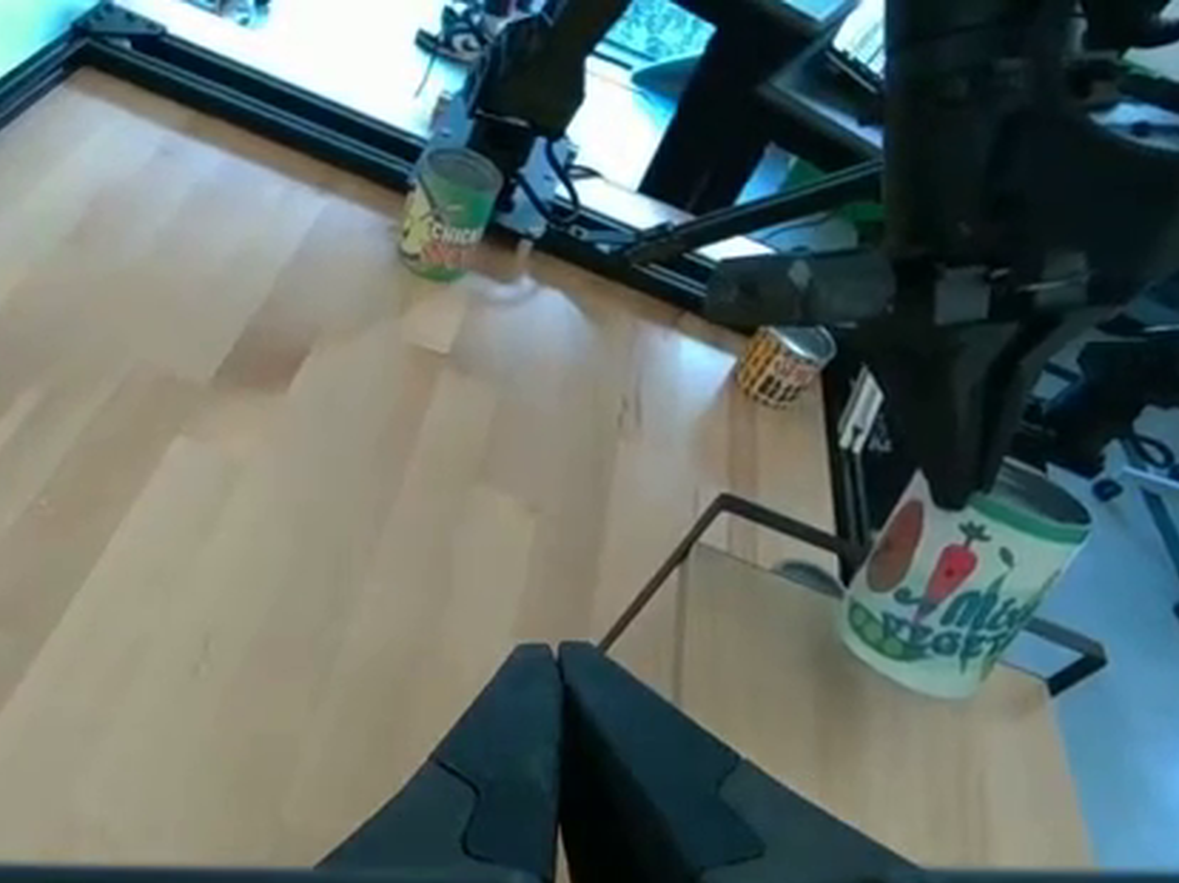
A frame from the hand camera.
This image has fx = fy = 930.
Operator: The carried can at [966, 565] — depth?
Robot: It's about 0.353 meters away.
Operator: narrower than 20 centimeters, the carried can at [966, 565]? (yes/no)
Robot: yes
